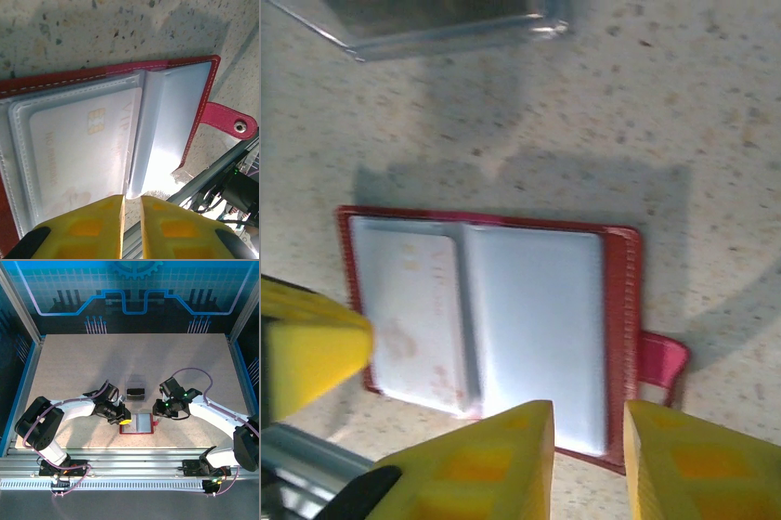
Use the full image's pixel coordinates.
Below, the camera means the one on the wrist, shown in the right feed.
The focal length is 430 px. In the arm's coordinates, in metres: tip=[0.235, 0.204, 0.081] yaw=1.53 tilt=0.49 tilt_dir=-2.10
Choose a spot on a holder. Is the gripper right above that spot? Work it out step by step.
Holder: pixel (537, 325)
Where the gripper would land: (670, 317)
Gap right in the image: about -0.051 m
Gap up in the image: about -0.008 m
Image right, in the arm's axes = (cos(yaw), sin(yaw)) = (cos(1.53), sin(1.53)) = (0.041, 0.999)
Image up, in the arm's axes = (-sin(yaw), cos(yaw)) = (-0.999, 0.041)
Move = gap right * image right + gap up * image up = -0.051 * (0.041, 0.999) + (-0.008) * (-0.999, 0.041) = (0.006, -0.051) m
Goal = tip + move = (0.235, 0.204) + (0.006, -0.051) = (0.241, 0.153) m
Length of the move = sqrt(0.006^2 + (-0.051)^2) = 0.051 m
Lined up (within 0.02 m)? 0.051 >= 0.02, so no
